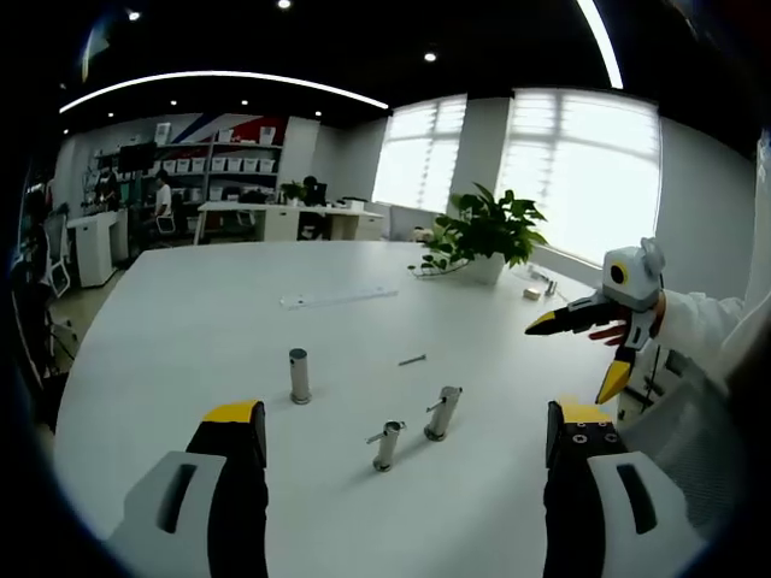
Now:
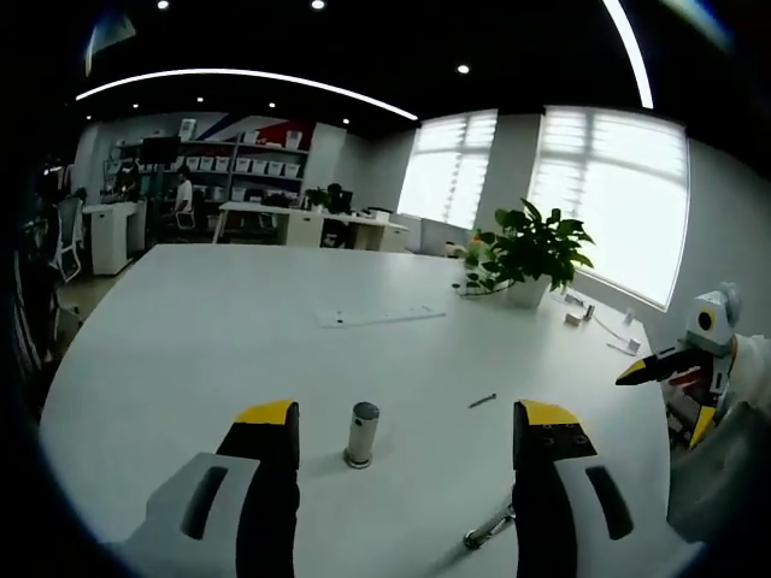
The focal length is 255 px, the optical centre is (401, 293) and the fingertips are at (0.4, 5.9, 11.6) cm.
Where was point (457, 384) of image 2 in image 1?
[396, 350]
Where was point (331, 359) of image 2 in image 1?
[292, 332]
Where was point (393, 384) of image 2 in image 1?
[338, 349]
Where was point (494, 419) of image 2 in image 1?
[422, 375]
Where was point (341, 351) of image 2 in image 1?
[300, 325]
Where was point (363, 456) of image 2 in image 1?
[303, 395]
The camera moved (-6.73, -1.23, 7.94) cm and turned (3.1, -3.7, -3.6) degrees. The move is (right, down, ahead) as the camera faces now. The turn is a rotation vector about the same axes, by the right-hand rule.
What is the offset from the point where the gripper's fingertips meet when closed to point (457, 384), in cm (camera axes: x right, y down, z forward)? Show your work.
Match in image 1: (396, 350)
Lens distortion: too large to triangulate
Depth: about 32.4 cm
Right of the camera: about 7.6 cm
Down from the camera: about 12.4 cm
Offset = (right, down, depth) - fingertips = (7.6, 12.4, 32.4) - (0.4, 5.9, 11.6) = (7.2, 6.5, 20.8) cm
Between the fingers? no
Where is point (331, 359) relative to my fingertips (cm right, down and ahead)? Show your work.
Match in image 1: (292, 332)
Lens distortion: too large to triangulate
Depth: about 31.6 cm
Right of the camera: about -9.0 cm
Down from the camera: about 8.6 cm
Offset = (right, down, depth) - fingertips = (-9.0, 8.6, 31.6) - (0.4, 5.9, 11.6) = (-9.4, 2.7, 20.0) cm
Between the fingers? no
